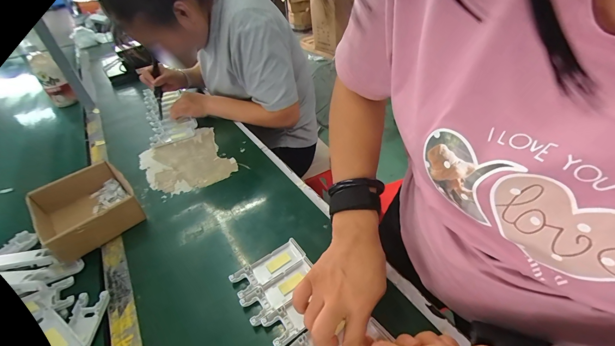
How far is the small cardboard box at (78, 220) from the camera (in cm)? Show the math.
Opposite edges: (36, 234), (131, 186)
Physical size ≈ 18.6 cm
Size in the image = sqrt((131 - 36)^2 + (234 - 186)^2) = 106 px
Focal length ≈ 280 px
Depth = focal length * physical size / size in the image = 280 * 18.6 / 106 = 49.1 cm
